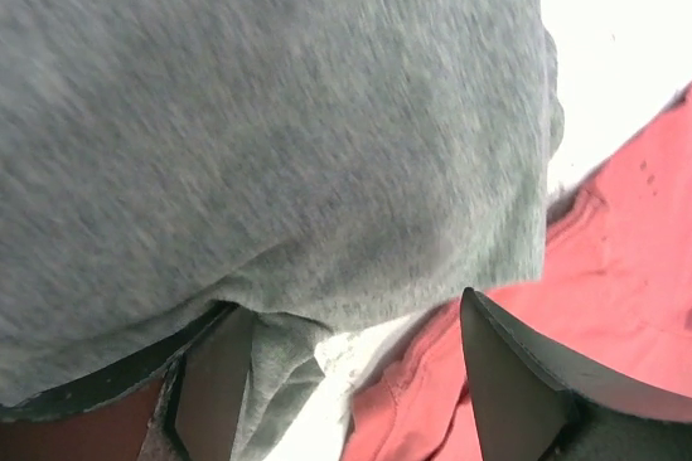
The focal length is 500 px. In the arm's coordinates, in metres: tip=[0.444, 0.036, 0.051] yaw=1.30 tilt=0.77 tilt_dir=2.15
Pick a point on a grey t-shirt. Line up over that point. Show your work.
Grey t-shirt: at (304, 131)
Spot straight below the gripper: (352, 303)
Error right in the image ≈ -0.019 m
Error up in the image ≈ 0.054 m
Image right, in the arm's axes = (cos(yaw), sin(yaw)) = (cos(1.30), sin(1.30)) = (0.267, 0.964)
Image up, in the arm's axes = (-sin(yaw), cos(yaw)) = (-0.964, 0.267)
Move = error right × image right + error up × image up = -0.019 × (0.267, 0.964) + 0.054 × (-0.964, 0.267) = (-0.057, -0.004) m
Target = tip + move = (0.444, 0.036) + (-0.057, -0.004) = (0.387, 0.032) m
Distance to move = √((-0.057)² + (-0.004)²) = 0.057 m
Lined up to begin with (within 0.02 m)? 0.057 ≥ 0.02, so no
